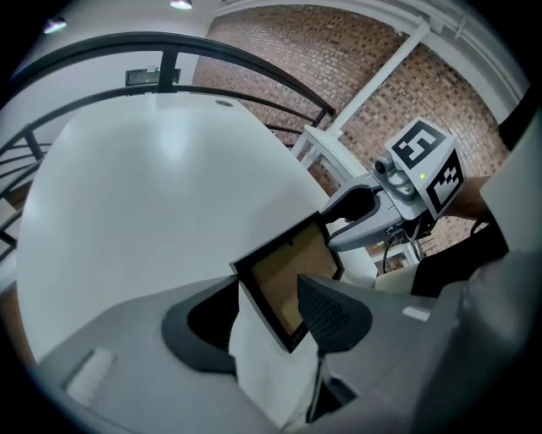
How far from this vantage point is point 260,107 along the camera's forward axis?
180.3 cm

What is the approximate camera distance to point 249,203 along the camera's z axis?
0.188 metres

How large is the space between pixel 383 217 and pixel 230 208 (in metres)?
0.179

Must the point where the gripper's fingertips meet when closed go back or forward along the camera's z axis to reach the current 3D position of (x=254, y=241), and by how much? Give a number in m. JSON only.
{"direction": "forward", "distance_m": 0.051}

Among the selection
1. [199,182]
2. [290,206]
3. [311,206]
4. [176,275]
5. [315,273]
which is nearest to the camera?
[176,275]

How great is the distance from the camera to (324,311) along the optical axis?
63 millimetres

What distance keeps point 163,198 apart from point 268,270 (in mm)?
148

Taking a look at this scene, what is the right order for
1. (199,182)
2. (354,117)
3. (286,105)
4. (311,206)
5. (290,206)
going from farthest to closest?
(286,105)
(354,117)
(311,206)
(290,206)
(199,182)

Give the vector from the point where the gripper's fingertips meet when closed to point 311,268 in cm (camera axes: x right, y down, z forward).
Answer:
(3.7, 0.6, 2.4)

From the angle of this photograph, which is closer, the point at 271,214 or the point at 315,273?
the point at 315,273

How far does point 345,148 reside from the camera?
0.976 m

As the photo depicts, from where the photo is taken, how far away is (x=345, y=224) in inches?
11.64

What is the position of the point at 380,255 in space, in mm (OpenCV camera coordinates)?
(984, 363, 918)

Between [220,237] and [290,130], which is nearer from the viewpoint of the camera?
[220,237]

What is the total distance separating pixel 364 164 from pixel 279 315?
5.322 ft

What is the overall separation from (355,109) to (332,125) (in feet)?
0.972

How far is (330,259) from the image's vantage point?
0.151 m

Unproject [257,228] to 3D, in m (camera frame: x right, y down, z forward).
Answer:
(-0.019, 0.018, 0.172)

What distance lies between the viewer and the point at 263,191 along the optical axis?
0.707ft

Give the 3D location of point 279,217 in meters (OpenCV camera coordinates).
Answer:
(0.012, 0.003, 0.202)

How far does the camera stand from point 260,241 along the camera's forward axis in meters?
0.164

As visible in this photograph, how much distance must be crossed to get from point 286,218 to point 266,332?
16.0 cm

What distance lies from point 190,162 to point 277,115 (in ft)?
6.917

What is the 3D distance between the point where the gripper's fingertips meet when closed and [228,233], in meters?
0.078

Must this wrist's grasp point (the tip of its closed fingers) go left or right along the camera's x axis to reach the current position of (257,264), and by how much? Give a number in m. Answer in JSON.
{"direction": "left", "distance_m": 0.020}

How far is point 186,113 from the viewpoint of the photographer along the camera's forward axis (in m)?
0.239

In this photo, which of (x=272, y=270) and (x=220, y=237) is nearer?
(x=272, y=270)
